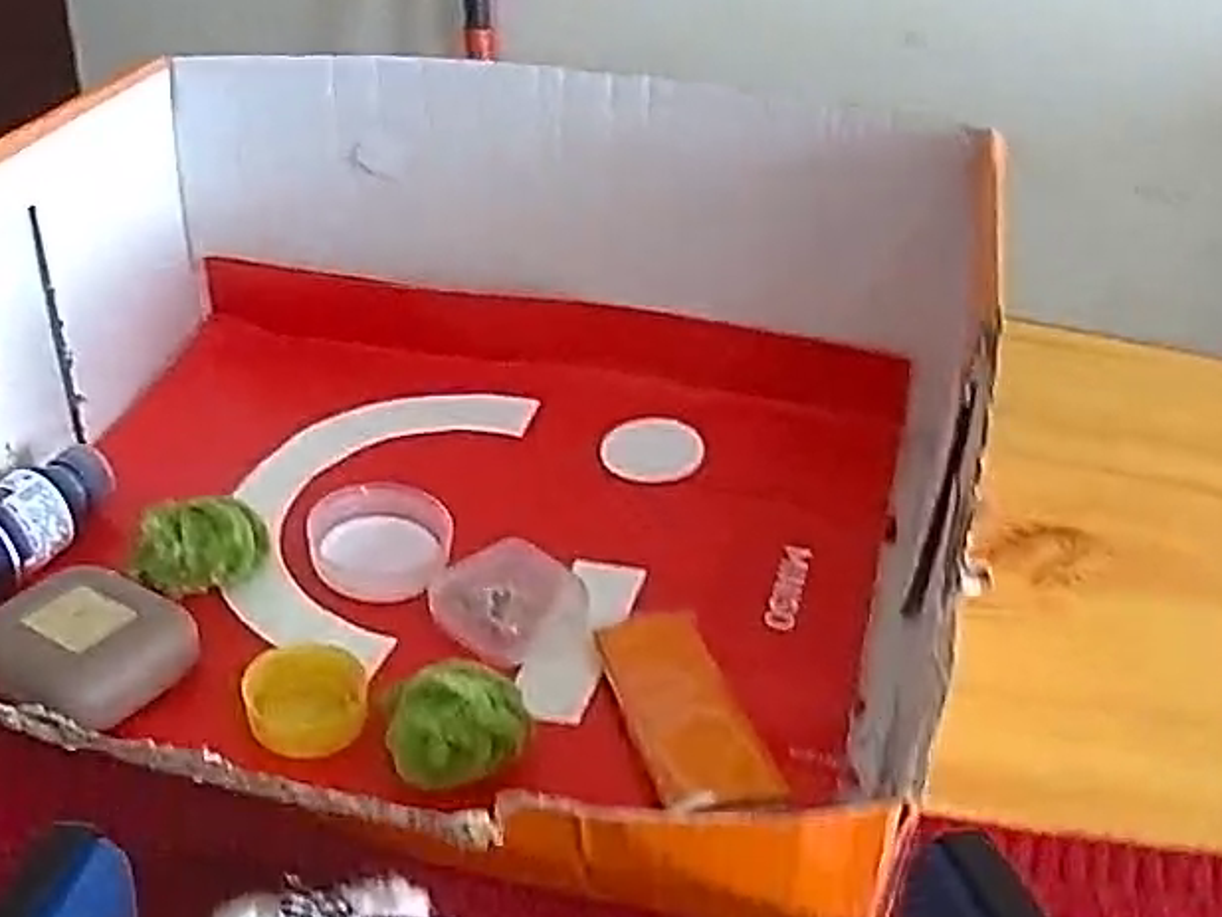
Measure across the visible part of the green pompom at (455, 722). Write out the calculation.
Physical size ≈ 3.1 cm
Opposite edges: (384, 746), (520, 701)
Size in pixels = √((520 - 384)² + (746 - 701)²) = 143 px
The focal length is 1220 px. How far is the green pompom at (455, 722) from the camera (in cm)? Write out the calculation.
Distance = focal length × physical size / size in pixels = 1220 × 3.1 / 143 = 26.4 cm
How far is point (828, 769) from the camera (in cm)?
28.5
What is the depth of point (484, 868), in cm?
25.5
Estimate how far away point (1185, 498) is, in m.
0.371
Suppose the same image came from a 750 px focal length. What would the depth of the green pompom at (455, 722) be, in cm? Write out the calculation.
Distance = focal length × physical size / size in pixels = 750 × 3.1 / 143 = 16.3 cm
